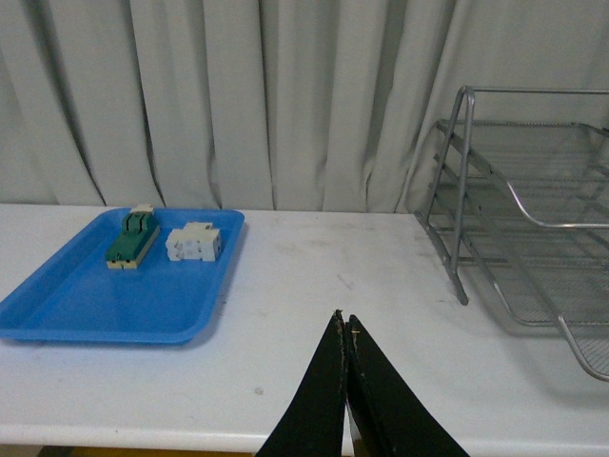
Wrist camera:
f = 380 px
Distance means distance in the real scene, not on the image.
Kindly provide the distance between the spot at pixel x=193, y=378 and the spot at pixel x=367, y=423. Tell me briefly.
roughly 0.381 m
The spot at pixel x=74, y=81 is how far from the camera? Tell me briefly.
Roughly 0.609 m from the viewpoint.
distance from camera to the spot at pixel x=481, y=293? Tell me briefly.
About 0.540 m.
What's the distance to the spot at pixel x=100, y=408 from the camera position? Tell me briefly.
Looks like 0.375 m.
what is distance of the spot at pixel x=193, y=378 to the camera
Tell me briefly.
Approximately 0.408 m.
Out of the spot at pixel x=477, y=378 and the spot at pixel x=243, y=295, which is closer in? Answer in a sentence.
That would be the spot at pixel x=477, y=378.
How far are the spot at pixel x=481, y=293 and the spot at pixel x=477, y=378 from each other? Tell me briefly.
approx 0.160 m
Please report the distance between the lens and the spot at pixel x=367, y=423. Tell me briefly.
Around 0.071 m.
